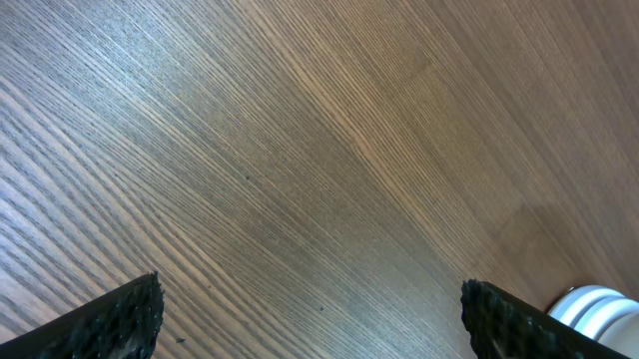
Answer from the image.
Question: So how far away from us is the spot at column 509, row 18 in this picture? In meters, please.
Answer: 0.288 m

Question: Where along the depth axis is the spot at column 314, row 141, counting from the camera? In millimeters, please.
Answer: 226 mm

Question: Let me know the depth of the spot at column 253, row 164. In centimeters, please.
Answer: 21.2 cm

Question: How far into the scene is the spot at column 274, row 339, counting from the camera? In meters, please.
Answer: 0.223 m

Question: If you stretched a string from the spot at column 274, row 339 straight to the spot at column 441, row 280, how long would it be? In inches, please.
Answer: 5.7 in

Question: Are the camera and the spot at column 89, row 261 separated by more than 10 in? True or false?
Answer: false

